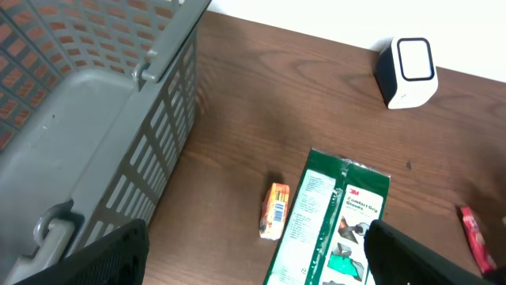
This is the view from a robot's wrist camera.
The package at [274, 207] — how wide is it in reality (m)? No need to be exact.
approx. 0.03 metres
